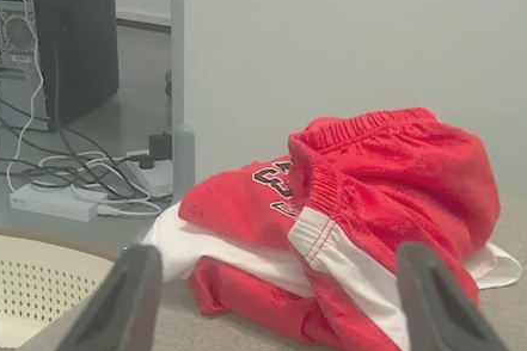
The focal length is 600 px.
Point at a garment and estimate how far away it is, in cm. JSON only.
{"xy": [318, 219], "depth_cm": 26.6}
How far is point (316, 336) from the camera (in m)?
0.296
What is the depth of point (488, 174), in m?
0.355
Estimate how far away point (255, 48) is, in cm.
89.9
